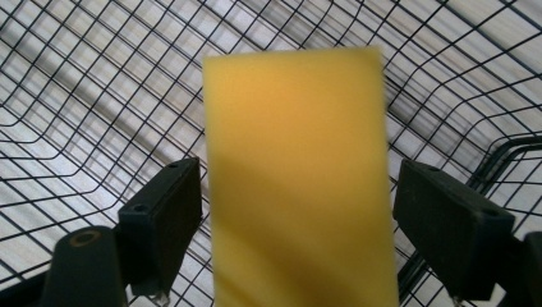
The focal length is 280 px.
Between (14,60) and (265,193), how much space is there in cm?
15.0

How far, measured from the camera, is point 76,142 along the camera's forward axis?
14.1cm

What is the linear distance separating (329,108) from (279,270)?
2.44 inches

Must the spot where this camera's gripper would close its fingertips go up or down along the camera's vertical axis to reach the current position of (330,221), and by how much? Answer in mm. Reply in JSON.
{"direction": "down", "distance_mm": 18}

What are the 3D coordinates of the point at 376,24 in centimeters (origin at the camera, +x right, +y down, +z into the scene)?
(5.3, -6.4, 13.7)

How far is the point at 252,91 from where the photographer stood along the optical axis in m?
0.104

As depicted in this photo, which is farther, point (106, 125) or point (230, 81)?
point (106, 125)

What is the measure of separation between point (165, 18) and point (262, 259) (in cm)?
12.4

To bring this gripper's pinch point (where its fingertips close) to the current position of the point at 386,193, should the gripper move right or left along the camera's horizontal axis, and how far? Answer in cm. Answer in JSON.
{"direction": "right", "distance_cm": 2.8}

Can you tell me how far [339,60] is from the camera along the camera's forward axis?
0.103 metres

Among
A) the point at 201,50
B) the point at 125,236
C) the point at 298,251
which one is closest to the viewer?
the point at 125,236

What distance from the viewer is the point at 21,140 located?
142 millimetres

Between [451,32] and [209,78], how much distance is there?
121 millimetres

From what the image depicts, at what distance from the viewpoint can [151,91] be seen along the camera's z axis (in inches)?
5.49

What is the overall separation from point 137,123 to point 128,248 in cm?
9.1

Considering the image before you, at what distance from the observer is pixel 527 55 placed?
0.135 m

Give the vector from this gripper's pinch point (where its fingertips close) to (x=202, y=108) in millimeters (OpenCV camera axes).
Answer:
(-43, -29, 26)

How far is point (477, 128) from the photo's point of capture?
0.136 m

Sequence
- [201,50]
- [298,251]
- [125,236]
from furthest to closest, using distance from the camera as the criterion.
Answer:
[201,50] > [298,251] > [125,236]

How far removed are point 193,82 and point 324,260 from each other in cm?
10.2

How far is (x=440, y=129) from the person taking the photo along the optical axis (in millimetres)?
137

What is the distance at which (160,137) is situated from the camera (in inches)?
5.47

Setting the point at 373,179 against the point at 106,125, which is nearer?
the point at 373,179

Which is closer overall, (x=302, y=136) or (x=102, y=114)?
(x=302, y=136)

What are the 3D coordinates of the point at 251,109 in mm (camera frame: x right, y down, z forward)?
(-7, -16, 104)

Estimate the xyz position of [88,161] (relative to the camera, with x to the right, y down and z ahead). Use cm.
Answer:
(-9.2, 0.4, 14.0)

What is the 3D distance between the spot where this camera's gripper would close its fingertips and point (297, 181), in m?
0.012
